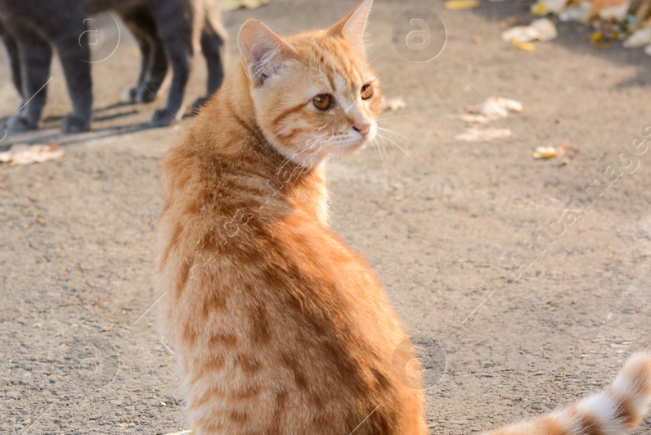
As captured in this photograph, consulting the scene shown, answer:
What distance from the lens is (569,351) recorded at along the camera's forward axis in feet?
11.7

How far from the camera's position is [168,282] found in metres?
2.93

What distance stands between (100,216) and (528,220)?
65.4 inches

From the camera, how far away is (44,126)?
5.29 meters

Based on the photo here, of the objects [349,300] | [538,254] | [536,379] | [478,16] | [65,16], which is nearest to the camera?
[349,300]

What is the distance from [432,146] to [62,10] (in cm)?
172

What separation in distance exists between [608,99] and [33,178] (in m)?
2.62

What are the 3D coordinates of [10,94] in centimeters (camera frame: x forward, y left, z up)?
(567, 159, 62)

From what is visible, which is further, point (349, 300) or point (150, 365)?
point (150, 365)

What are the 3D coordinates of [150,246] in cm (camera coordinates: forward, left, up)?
(427, 66, -11)

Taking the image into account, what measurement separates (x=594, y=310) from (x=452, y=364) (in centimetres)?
59

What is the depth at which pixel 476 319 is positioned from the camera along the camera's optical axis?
12.3 feet

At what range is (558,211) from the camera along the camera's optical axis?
14.5 feet

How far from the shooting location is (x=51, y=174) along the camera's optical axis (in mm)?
4814

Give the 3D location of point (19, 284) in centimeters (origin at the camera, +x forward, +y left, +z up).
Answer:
(400, 109, -24)

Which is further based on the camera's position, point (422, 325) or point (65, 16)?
point (65, 16)

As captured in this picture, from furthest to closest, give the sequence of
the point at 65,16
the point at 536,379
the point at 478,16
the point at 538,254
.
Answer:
the point at 478,16, the point at 65,16, the point at 538,254, the point at 536,379

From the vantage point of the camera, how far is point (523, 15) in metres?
6.33

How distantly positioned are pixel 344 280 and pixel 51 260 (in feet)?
5.63

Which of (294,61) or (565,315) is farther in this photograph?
(565,315)

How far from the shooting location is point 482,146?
16.3ft

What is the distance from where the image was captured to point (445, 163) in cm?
483

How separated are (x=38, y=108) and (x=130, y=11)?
62 cm
